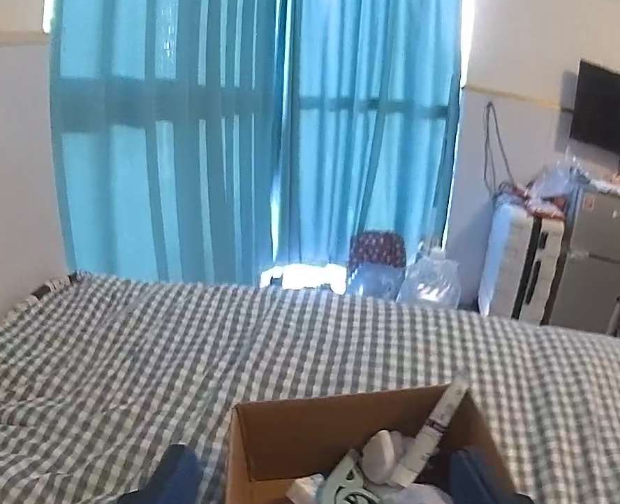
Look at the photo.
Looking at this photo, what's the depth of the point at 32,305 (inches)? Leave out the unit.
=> 23.9
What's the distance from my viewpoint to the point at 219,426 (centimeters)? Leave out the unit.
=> 43.5
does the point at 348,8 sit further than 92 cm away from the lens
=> Yes
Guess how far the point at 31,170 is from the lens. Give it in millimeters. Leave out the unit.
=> 650
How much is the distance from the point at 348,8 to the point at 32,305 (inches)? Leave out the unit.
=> 81.6
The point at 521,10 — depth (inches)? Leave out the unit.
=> 69.2
